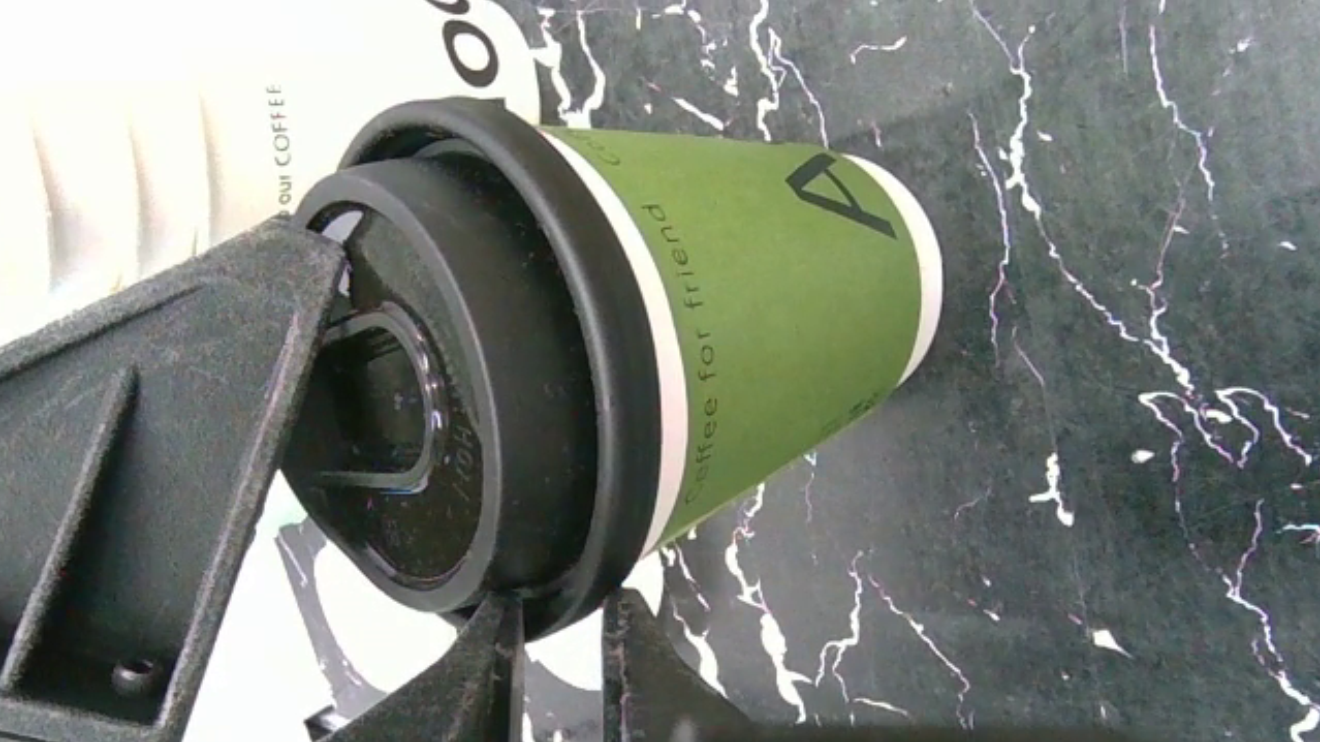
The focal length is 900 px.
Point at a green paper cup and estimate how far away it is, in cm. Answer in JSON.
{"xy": [657, 296], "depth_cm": 12.6}
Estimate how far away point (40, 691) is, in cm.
12.1
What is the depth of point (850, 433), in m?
0.227
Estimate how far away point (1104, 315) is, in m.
0.174
